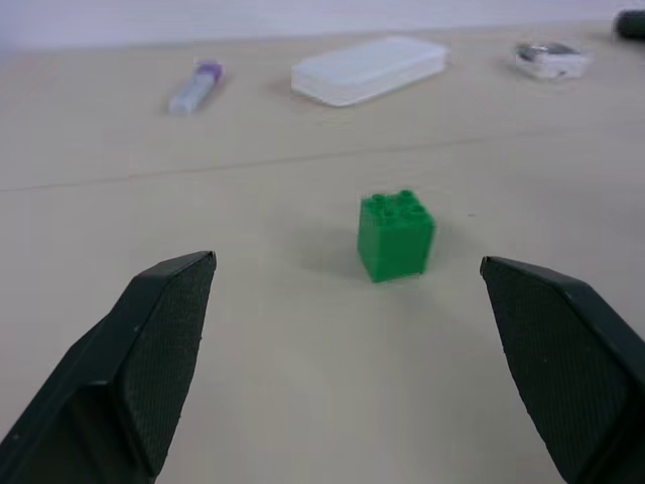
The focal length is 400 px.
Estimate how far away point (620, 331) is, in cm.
6.4
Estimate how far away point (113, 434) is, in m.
0.059
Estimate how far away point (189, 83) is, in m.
0.445
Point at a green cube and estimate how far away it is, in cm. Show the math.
Pixel: (394, 235)
Endpoints: (390, 193), (402, 276)
Size in the image = √((402 - 390)² + (276 - 193)²) = 84 px
Actual size ≈ 4.5 cm
Distance from the camera = focal length · actual size / size in the image = 400 · 4.5 / 84 = 21.4 cm
